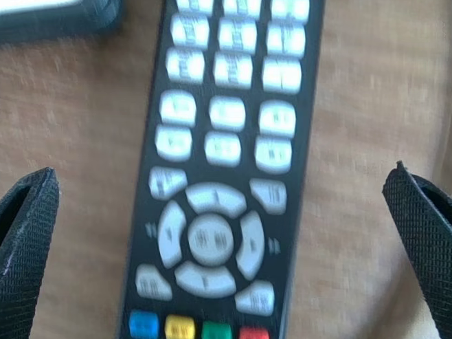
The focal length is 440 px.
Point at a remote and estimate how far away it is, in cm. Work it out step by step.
Position in the image: (229, 117)
Endpoints: (139, 183), (300, 202)
Span in pixels = √((300 − 139)² + (202 − 183)²) = 162 px
Actual span ≈ 5.2 cm
Depth = focal length × actual span ÷ span in pixels = 440 × 5.2 ÷ 162 = 14.1 cm
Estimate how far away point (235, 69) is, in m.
0.144
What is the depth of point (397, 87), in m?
0.164
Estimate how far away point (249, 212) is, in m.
0.139
